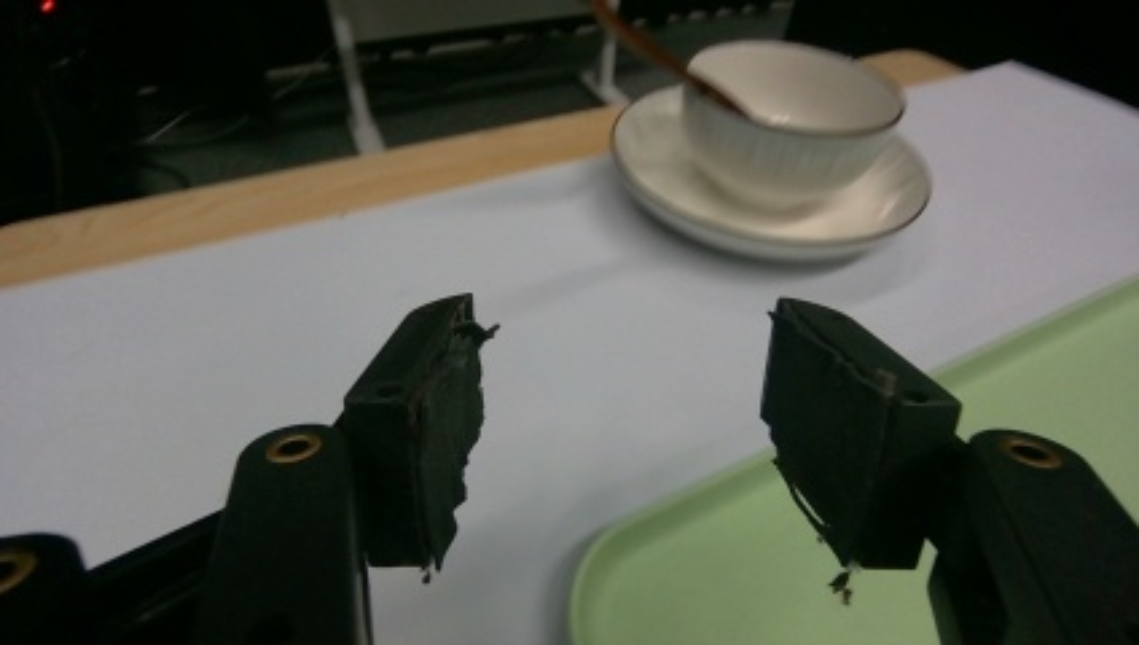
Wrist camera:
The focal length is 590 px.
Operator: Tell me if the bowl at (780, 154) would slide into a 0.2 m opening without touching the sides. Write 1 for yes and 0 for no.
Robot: 1
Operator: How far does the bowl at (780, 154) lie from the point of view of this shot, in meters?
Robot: approximately 0.283 m
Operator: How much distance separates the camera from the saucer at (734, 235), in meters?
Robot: approximately 0.284 m
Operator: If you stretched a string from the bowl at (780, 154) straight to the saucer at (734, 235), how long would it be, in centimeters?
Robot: approximately 4.5 cm
